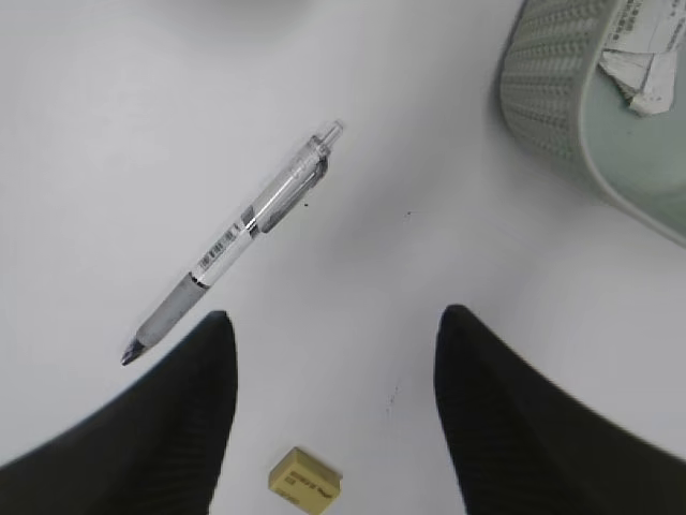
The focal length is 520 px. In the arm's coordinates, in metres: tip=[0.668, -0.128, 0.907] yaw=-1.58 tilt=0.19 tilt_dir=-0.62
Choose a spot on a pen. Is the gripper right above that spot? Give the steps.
Pen: pixel (308, 166)
Where the gripper would land: (304, 219)
Error right in the picture ≈ 0.002 m
Error up in the picture ≈ 0.026 m
Picture right, in the arm's axes = (cos(yaw), sin(yaw)) = (cos(-1.58), sin(-1.58)) = (-0.009, -1.000)
Picture up, in the arm's axes = (-sin(yaw), cos(yaw)) = (1.000, -0.009)
Move = error right × picture right + error up × picture up = 0.002 × (-0.009, -1.000) + 0.026 × (1.000, -0.009) = (0.026, -0.002) m
Goal = tip + move = (0.668, -0.128) + (0.026, -0.002) = (0.694, -0.130) m
Length of the move = √(0.026² + (-0.002)²) = 0.026 m
Lined up (within 0.02 m)? 0.026 ≥ 0.02, so no
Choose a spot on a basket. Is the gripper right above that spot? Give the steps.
Basket: pixel (565, 109)
Where the gripper would land: (304, 219)
Error right in the picture ≈ 0.075 m
Error up in the picture ≈ 0.051 m
Picture right, in the arm's axes = (cos(yaw), sin(yaw)) = (cos(-1.58), sin(-1.58)) = (-0.009, -1.000)
Picture up, in the arm's axes = (-sin(yaw), cos(yaw)) = (1.000, -0.009)
Move = error right × picture right + error up × picture up = 0.075 × (-0.009, -1.000) + 0.051 × (1.000, -0.009) = (0.050, -0.075) m
Goal = tip + move = (0.668, -0.128) + (0.050, -0.075) = (0.718, -0.203) m
Length of the move = √(0.050² + (-0.075)²) = 0.090 m
Lined up (within 0.02 m)? 0.090 ≥ 0.02, so no
